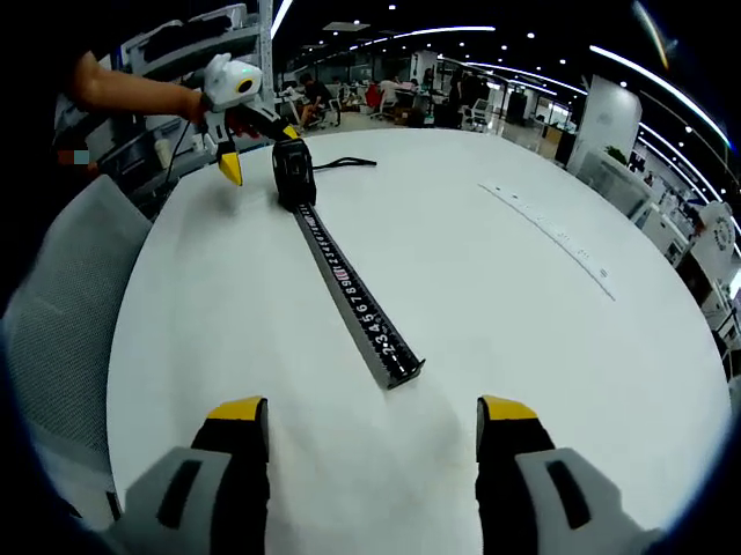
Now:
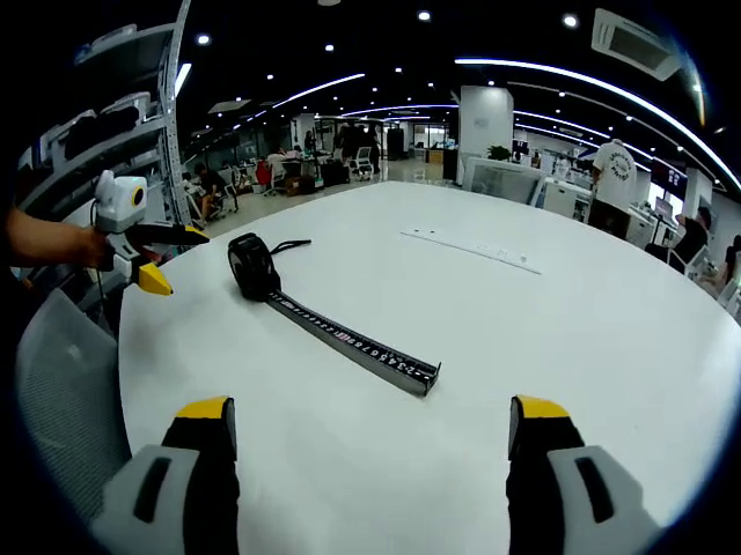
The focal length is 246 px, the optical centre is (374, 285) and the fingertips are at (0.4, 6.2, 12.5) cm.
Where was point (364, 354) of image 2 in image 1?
[349, 306]
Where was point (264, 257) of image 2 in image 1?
[302, 164]
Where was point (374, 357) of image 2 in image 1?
[357, 314]
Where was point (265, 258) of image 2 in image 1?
[303, 166]
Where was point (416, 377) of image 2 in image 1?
[389, 363]
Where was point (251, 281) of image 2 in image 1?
[284, 186]
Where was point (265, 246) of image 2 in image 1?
[309, 154]
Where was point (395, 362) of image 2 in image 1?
[377, 330]
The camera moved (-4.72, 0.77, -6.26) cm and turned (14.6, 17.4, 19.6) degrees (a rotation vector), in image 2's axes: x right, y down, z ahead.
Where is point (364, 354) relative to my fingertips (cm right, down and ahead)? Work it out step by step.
In image 1: (349, 306)
Lens distortion: small
With the camera's turn undone = (349, 306) rotated by (-14.6, -17.4, -19.6) degrees = (287, 398)
Shift in x = 287 - 364 = -77 px
Pixels from centre = 287 - 374 = -87 px
Depth = (focal length * move right - pixels from centre * move ahead) / shift = (246 * (-4.72) - (-87) * (-6.26)) / (-77) = (-1161.12 - 544.62) / (-77) = -1705.74 / (-77) = 22.2 cm
Right of the camera: about -0.9 cm
Down from the camera: about 6.4 cm
From the fingertips = (right, down, depth) - fingertips = (-0.9, 6.4, 22.2) - (0.4, 6.2, 12.5) = (-1.3, 0.2, 9.7) cm
Between the fingers? no
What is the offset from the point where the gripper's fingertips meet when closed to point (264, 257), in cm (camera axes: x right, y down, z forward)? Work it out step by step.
In image 1: (302, 164)
Lens distortion: noticeable, but triangulation still works here
With the camera's turn undone = (302, 164) rotated by (-14.6, -17.4, -19.6) degrees = (190, 266)
Shift in x = 190 - 264 = -74 px
Pixels from centre = 190 - 374 = -184 px
Depth = (focal length * move right - pixels from centre * move ahead) / shift = (246 * (-4.72) - (-184) * (-6.26)) / (-74) = (-1161.12 - 1151.84) / (-74) = -2312.96 / (-74) = 31.3 cm
Right of the camera: about -15.0 cm
Down from the camera: about -3.8 cm
From the fingertips = (right, down, depth) - fingertips = (-15.0, -3.8, 31.3) - (0.4, 6.2, 12.5) = (-15.4, -10.0, 18.8) cm
Between the fingers? no
